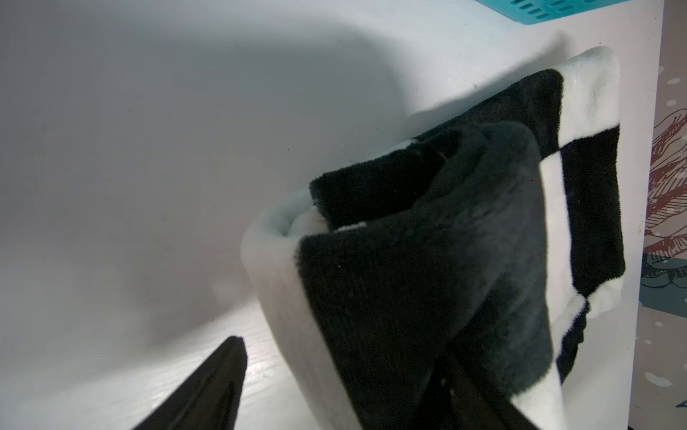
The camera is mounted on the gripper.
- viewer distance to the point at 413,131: 15.1 centimeters
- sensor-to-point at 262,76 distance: 11.1 centimeters
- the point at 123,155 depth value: 9.1 centimeters
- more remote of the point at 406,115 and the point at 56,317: The point at 406,115
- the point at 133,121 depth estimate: 9.2 centimeters
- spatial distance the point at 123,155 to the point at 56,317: 5.9 centimeters
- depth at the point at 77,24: 8.4 centimeters
